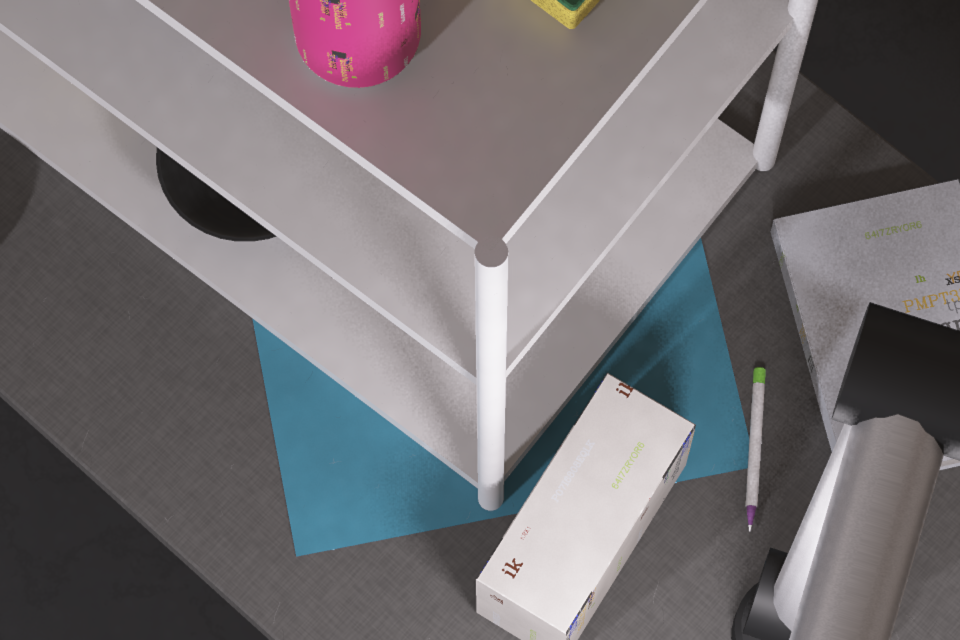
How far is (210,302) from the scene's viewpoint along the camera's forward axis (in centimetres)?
191.3

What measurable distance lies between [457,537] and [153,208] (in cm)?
31.4

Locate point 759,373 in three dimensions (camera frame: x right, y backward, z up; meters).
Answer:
(0.191, -1.887, -0.037)

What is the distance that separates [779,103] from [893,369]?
0.584 m

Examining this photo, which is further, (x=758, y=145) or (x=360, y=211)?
(x=758, y=145)

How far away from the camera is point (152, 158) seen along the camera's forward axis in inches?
76.00

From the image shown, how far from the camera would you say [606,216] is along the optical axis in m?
1.662

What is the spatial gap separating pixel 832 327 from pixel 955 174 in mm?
823

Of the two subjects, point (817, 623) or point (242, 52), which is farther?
point (242, 52)

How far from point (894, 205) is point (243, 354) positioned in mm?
462

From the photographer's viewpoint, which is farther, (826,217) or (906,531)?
(826,217)

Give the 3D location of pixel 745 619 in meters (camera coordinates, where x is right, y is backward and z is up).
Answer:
(0.174, -1.805, -0.196)

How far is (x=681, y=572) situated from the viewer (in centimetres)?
185.1

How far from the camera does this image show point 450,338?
1.637 metres

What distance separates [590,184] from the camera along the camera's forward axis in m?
1.668

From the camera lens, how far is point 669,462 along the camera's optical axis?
1772mm

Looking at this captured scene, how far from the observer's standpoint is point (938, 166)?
266.2cm
